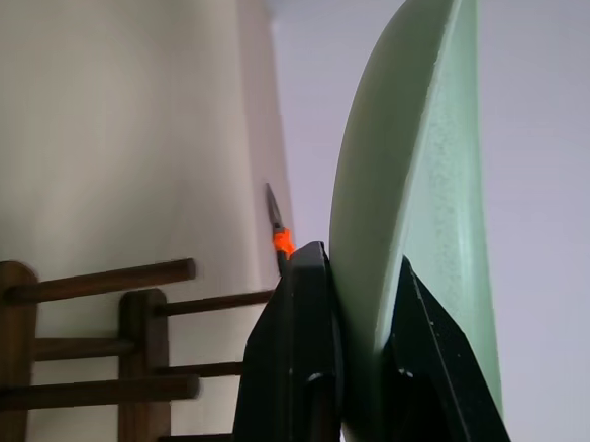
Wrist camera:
Operator: Of the two, the spot at (100, 281) and the spot at (451, 269), which is closest to the camera?
Robot: The spot at (100, 281).
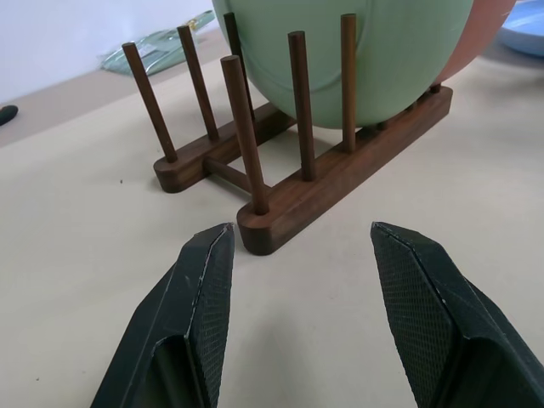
Operator: Of the two, the spot at (416, 326) and the spot at (144, 178), which is closest to the camera?
Robot: The spot at (416, 326).
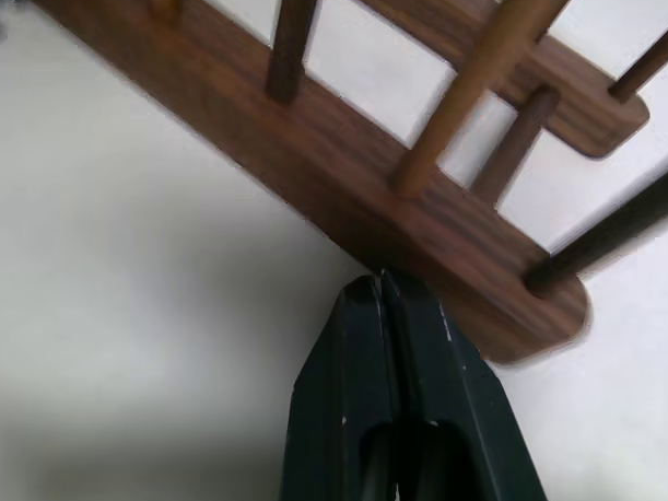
Operator: Of the two, the spot at (352, 339) and the spot at (655, 423), which is closest to the camera?
Robot: The spot at (352, 339).
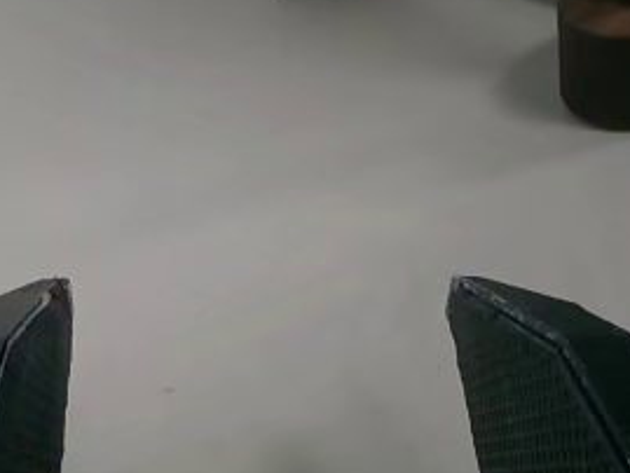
Operator: Of the two, the spot at (350, 230) and the spot at (48, 424), which is closest to the camera?
Robot: The spot at (48, 424).
